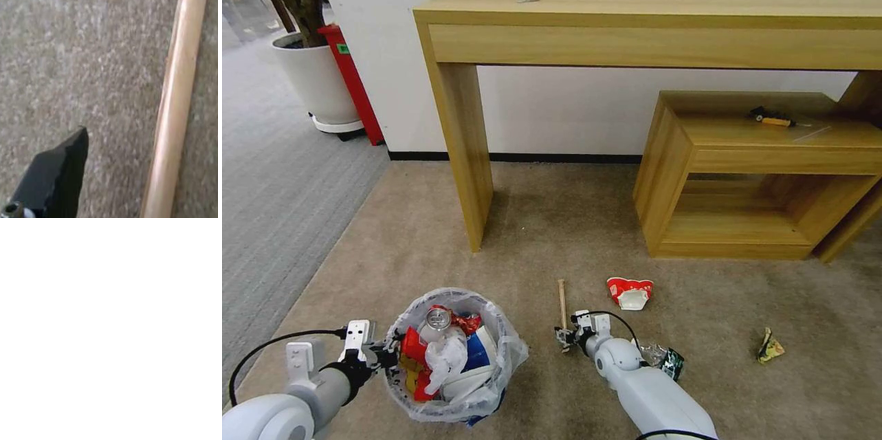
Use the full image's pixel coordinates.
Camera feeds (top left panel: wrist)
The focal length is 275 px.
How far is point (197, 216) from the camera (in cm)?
12.6
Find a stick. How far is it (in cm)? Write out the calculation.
Location: (172, 117)
Edge pixels: (154, 135), (184, 140)
Apparent size = sqrt((184 - 154)^2 + (140 - 135)^2) = 30 px
Physical size ≈ 1.4 cm
Distance = focal length * physical size / apparent size = 275 * 1.4 / 30 = 12.8 cm
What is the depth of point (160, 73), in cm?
14.6
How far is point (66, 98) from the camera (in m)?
0.155
